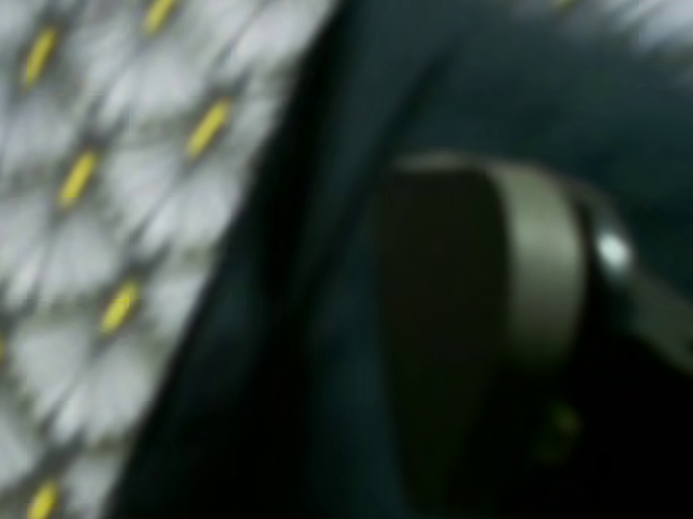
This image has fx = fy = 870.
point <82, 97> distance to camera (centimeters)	17
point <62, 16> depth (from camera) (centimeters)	18
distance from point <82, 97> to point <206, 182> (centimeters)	3
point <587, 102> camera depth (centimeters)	19
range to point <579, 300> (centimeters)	9
